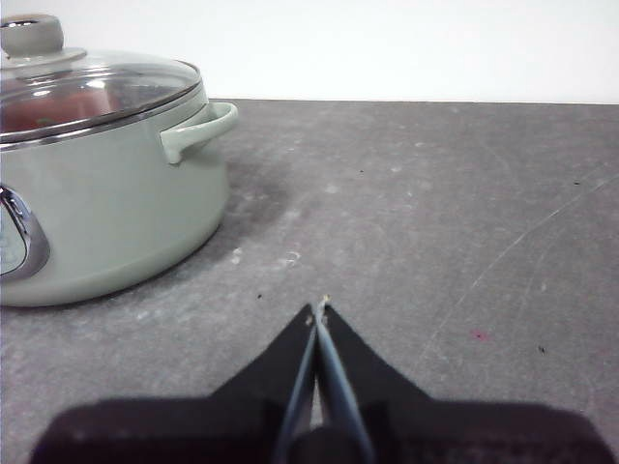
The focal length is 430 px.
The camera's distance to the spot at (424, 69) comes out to 28.1 inches.
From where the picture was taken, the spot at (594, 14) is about 24.0 inches away.
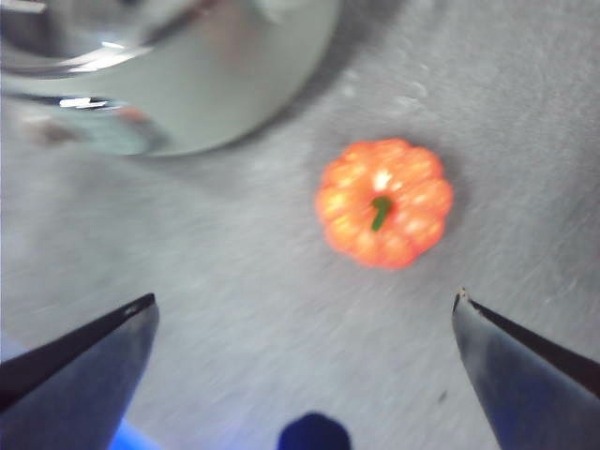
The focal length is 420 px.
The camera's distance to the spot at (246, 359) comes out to 3.5 inches.
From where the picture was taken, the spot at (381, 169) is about 9.9 inches away.
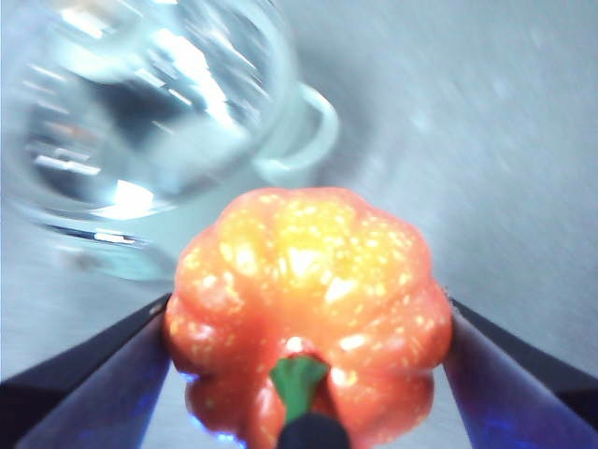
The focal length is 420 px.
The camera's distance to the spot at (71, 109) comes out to 14.7 inches.
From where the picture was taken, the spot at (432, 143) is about 16.5 inches away.
